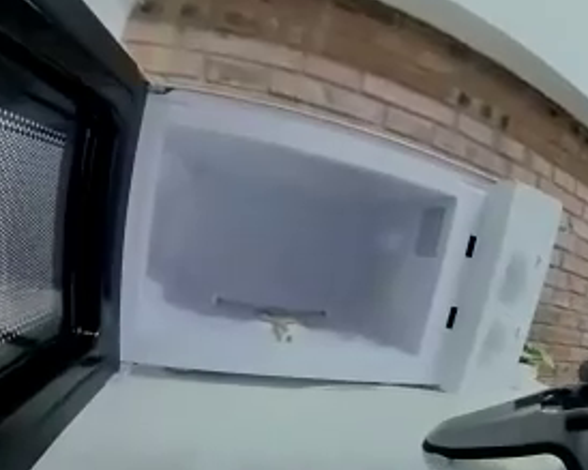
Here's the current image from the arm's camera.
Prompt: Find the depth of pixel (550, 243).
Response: That's 11.5 in.

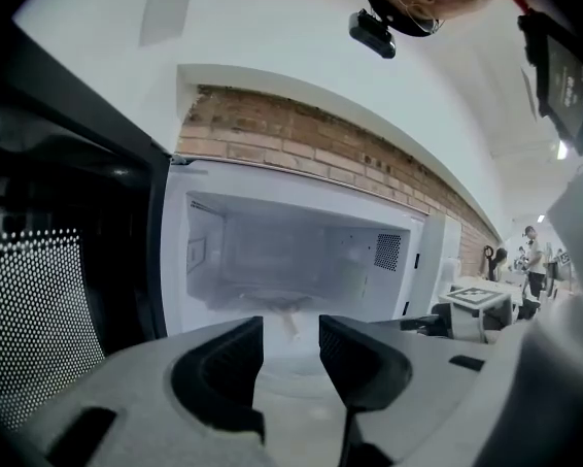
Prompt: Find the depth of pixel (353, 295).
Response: That's 11.4 in.

